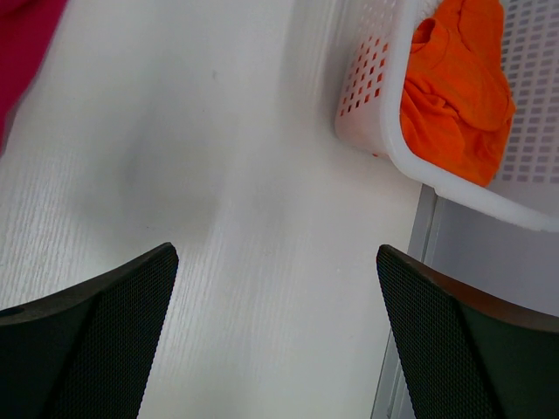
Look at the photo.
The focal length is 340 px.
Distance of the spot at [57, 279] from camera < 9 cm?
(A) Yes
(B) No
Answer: (B) No
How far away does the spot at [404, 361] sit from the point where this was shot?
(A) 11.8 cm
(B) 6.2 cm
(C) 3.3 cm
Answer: (A) 11.8 cm
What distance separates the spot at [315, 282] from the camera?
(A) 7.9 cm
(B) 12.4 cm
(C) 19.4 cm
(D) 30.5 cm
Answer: (D) 30.5 cm
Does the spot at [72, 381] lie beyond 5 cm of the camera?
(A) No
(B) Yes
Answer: (B) Yes
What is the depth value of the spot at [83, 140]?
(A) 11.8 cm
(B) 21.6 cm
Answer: (B) 21.6 cm
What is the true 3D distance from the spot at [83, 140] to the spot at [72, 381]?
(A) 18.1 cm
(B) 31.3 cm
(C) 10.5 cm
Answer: (A) 18.1 cm
